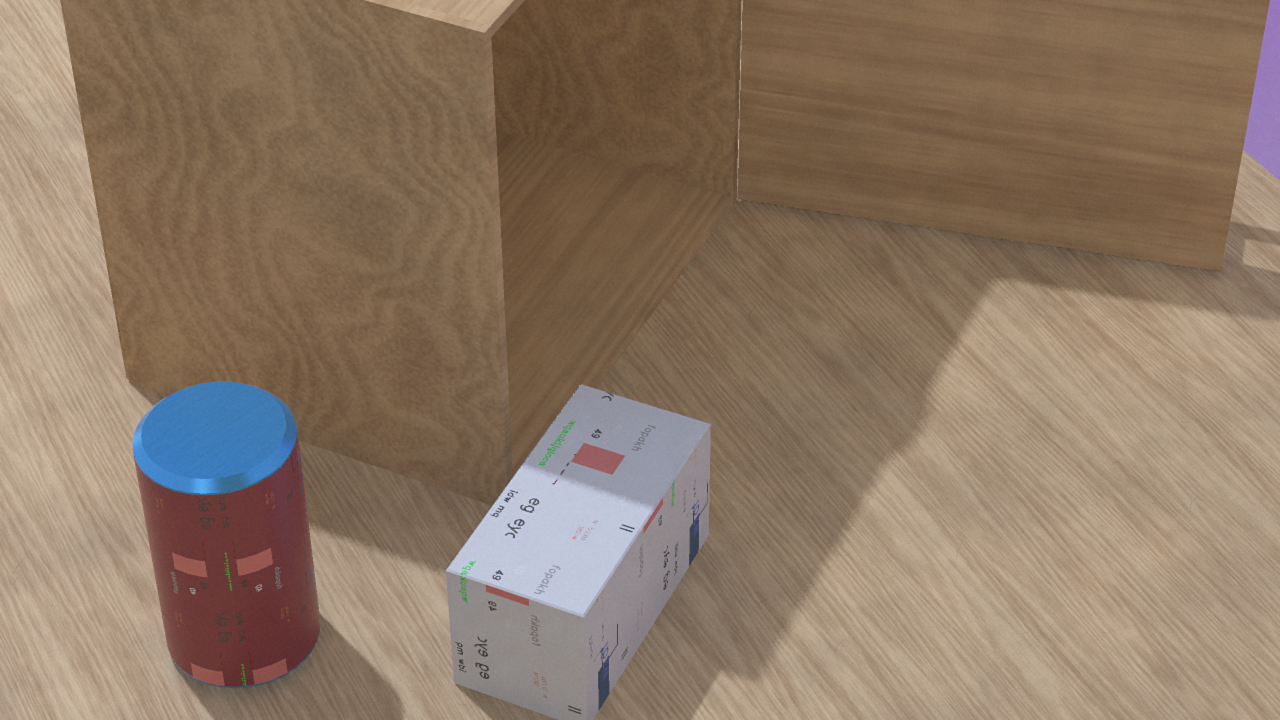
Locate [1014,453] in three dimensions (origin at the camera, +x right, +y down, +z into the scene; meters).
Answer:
(0.174, 0.043, 1.232)

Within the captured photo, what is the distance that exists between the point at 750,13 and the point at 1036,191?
0.556ft

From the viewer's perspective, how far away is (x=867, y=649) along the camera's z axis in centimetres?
114.0

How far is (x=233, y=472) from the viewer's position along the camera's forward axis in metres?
1.05

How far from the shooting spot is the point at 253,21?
1.09m

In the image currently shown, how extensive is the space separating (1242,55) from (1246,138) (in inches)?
60.44

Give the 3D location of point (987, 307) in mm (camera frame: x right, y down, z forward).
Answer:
(172, -26, 1312)

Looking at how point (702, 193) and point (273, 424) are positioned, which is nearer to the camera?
point (273, 424)

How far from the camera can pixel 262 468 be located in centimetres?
105.1

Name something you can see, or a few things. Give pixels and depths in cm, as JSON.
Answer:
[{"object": "box", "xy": [579, 555], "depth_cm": 108.6}]

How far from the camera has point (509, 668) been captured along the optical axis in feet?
3.62

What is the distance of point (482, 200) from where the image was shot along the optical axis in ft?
3.58

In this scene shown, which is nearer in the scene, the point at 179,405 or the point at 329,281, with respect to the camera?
the point at 179,405

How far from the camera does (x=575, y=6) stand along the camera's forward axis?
133.9 centimetres

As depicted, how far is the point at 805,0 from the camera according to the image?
128.5cm

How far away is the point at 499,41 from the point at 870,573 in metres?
0.37

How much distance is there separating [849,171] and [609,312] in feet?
0.48

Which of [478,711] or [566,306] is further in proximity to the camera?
[566,306]
